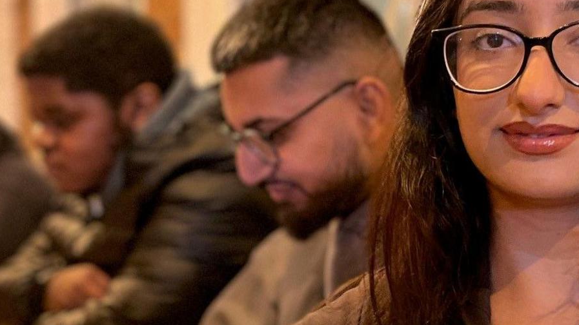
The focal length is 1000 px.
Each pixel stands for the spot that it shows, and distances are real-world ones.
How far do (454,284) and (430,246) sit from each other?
4 cm

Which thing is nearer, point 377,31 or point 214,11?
point 377,31

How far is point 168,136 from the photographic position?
6.91 ft

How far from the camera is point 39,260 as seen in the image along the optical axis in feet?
8.35

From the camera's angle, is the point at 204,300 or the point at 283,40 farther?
the point at 204,300

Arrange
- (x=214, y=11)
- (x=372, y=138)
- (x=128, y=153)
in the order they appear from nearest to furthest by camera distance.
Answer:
(x=372, y=138) < (x=128, y=153) < (x=214, y=11)

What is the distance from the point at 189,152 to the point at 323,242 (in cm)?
52

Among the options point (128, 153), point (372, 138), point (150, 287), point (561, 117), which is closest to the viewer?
point (561, 117)

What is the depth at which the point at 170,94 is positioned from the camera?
2237 millimetres

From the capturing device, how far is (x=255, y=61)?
1534mm

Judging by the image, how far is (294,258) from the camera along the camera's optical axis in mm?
1553

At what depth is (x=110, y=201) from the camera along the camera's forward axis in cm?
218

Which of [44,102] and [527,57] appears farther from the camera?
[44,102]

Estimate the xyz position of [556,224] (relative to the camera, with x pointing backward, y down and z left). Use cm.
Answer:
(-89, 6, -24)

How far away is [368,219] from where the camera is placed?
1.26m

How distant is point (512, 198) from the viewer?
0.91m

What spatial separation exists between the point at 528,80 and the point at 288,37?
0.73m

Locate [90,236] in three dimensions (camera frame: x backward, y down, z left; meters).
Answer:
(-2.32, 0.17, 0.44)

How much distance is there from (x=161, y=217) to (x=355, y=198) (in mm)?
584

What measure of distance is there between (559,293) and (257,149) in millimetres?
736

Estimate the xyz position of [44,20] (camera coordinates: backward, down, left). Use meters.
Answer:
(-4.74, -0.65, 1.10)

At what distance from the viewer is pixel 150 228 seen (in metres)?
1.92

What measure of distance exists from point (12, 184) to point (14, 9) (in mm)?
2263
